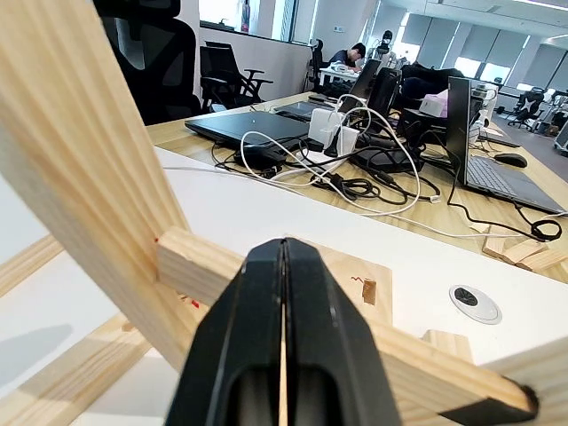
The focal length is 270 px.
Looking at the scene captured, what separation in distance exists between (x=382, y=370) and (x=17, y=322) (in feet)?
0.945

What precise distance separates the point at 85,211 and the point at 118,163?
20mm

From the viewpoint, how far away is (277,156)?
1.837 feet

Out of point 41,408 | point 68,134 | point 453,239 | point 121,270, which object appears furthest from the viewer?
point 453,239

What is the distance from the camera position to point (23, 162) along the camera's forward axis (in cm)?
7.2

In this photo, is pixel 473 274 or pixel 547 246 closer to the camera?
pixel 473 274

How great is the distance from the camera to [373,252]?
378mm

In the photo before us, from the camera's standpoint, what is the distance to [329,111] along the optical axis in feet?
2.173

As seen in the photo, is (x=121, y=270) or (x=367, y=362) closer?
(x=367, y=362)

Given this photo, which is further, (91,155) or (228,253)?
(228,253)

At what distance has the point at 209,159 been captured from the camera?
22.18 inches

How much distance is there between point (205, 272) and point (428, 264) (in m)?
0.357

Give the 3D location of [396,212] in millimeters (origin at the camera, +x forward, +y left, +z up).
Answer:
(506, -211, 31)

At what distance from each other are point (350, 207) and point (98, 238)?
451 millimetres

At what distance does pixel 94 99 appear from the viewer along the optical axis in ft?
0.276

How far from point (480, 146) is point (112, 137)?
1418mm

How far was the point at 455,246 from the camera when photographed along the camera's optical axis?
0.444m

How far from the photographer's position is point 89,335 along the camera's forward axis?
8.22 inches

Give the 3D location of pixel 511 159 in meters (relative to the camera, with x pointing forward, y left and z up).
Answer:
(1.012, -0.857, 0.262)

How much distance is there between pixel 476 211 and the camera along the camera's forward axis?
1.885 ft

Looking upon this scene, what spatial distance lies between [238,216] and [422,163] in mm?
606

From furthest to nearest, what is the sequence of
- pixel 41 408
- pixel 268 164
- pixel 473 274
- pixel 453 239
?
1. pixel 268 164
2. pixel 453 239
3. pixel 473 274
4. pixel 41 408

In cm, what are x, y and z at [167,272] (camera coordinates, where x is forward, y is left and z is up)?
(11.3, 4.9, -1.8)
